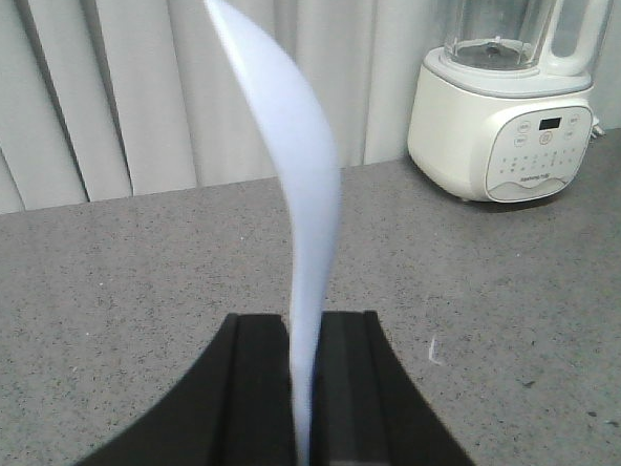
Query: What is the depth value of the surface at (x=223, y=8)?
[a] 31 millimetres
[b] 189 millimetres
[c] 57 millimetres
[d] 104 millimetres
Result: d
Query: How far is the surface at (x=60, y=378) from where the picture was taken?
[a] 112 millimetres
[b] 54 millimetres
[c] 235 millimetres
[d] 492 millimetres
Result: d
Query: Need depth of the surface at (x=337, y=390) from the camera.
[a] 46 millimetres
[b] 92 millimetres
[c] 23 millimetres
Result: b
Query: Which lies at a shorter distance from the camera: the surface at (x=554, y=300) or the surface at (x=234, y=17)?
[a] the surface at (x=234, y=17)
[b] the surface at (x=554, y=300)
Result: a
